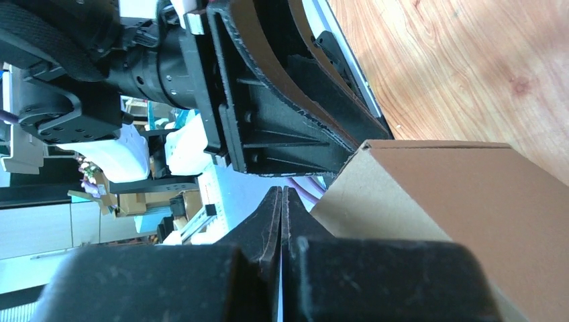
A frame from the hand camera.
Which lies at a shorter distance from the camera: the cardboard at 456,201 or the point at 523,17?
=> the cardboard at 456,201
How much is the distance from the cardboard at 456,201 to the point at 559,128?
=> 16.0 centimeters
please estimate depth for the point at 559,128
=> 20.7 centimeters
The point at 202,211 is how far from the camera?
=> 73.1 centimeters
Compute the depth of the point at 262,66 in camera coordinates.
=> 13.4 centimeters
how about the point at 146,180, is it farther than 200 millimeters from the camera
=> yes
